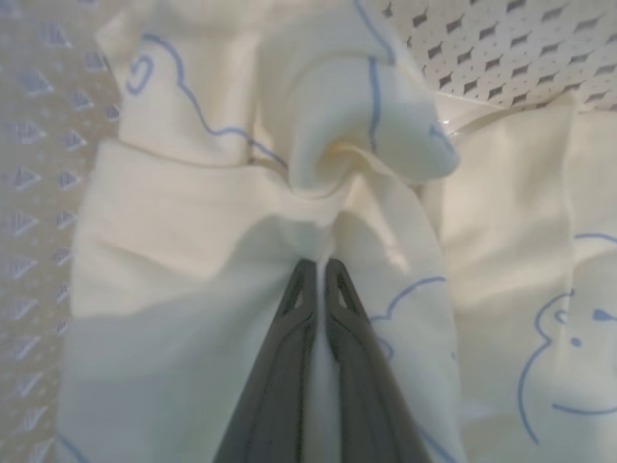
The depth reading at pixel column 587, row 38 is 8.7 cm.
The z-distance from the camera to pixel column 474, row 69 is 11.5 cm.
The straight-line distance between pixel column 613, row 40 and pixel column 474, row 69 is 4.2 cm.
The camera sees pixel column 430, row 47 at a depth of 10.9 cm.
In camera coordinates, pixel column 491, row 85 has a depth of 12.2 cm.
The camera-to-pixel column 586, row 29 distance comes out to 8.4 cm.
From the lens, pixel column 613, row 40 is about 8.5 cm away.
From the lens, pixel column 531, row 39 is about 9.5 cm away.
